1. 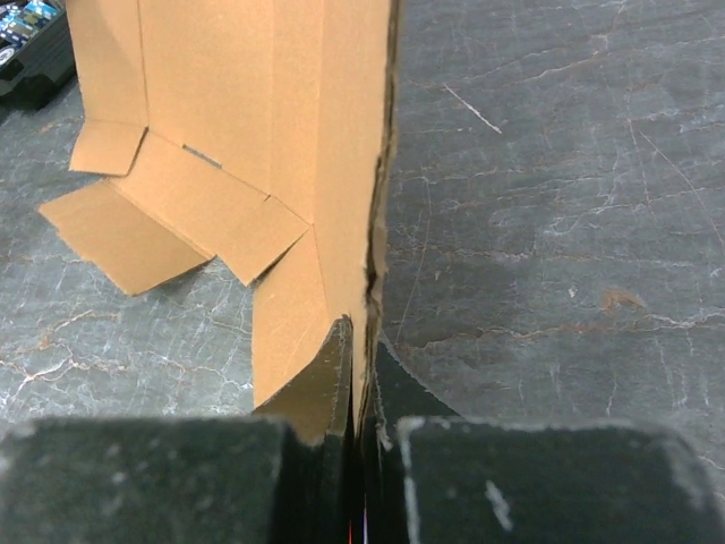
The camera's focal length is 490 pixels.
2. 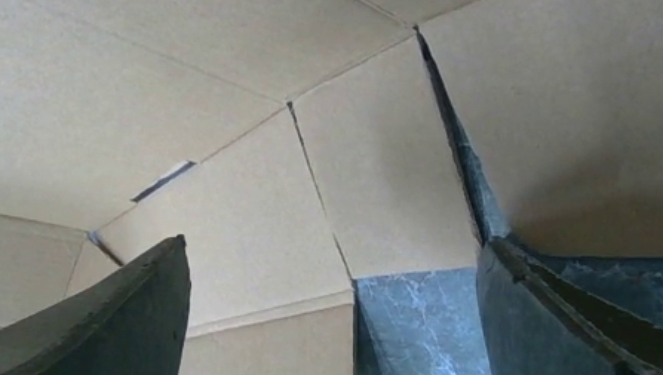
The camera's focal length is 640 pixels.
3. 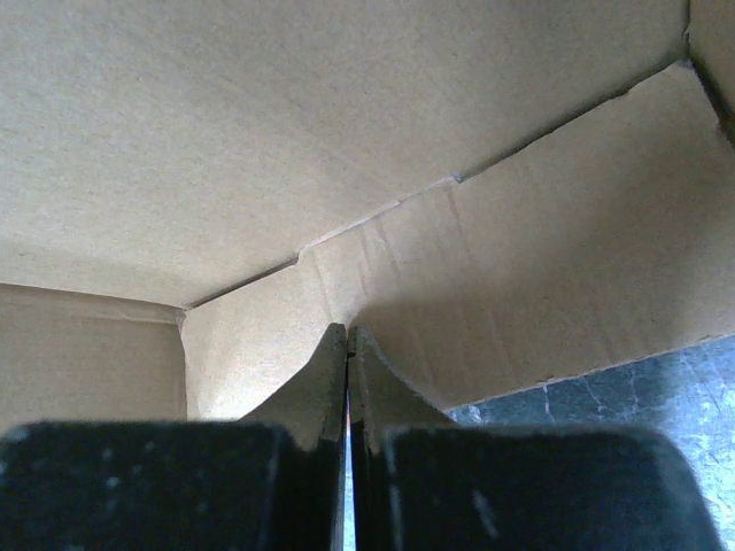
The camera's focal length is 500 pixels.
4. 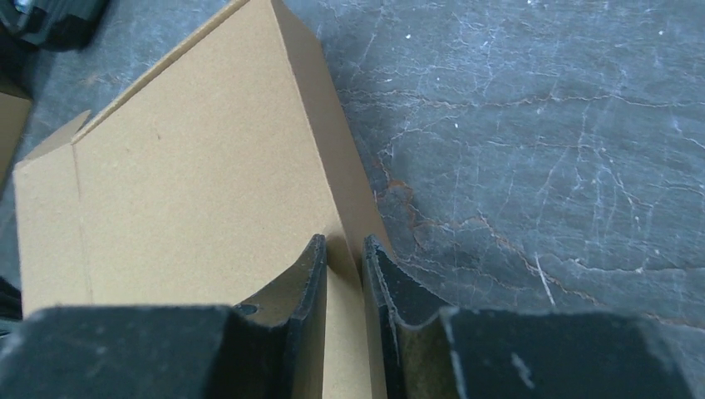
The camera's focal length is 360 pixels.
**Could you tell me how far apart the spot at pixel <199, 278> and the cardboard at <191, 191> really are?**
45 mm.

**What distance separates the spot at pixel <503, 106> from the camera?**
181 mm.

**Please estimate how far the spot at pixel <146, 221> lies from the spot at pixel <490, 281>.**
186 mm.

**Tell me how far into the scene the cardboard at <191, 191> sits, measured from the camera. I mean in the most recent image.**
186 mm.

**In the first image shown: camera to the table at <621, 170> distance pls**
277 mm.

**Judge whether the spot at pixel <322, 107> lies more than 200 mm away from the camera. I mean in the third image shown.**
Nope.

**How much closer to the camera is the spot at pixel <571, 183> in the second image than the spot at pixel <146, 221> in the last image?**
67 mm.

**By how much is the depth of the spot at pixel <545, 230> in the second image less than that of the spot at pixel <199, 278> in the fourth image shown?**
41 mm.

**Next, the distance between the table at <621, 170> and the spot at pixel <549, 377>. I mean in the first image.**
129 mm.

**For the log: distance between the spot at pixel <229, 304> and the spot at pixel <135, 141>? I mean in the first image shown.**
189 mm.

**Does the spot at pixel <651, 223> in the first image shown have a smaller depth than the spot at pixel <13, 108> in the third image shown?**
Nope.

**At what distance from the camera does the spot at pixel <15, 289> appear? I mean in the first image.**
406 mm.

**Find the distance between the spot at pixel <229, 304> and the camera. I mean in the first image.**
323 mm.

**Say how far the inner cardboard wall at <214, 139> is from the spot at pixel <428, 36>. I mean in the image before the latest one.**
43 mm.

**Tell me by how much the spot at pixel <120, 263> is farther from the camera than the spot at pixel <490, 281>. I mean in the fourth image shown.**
32 mm.

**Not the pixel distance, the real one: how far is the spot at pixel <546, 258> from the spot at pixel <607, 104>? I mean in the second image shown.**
38 mm.

